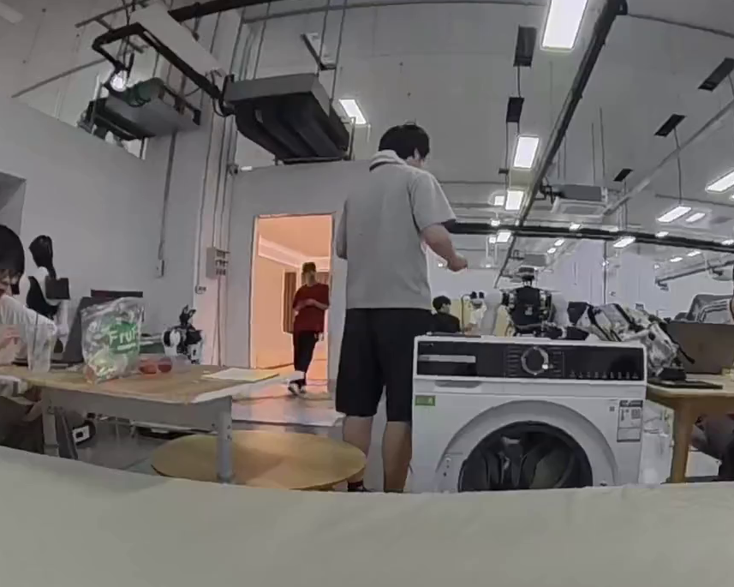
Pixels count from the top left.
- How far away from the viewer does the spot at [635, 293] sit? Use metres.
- 6.8m, roughly.
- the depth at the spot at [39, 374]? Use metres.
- 1.2m, roughly.
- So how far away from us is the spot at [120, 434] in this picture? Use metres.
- About 3.7m.
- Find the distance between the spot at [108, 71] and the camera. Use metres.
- Somewhere near 5.2m.
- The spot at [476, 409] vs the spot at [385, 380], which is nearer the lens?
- The spot at [476, 409] is nearer.
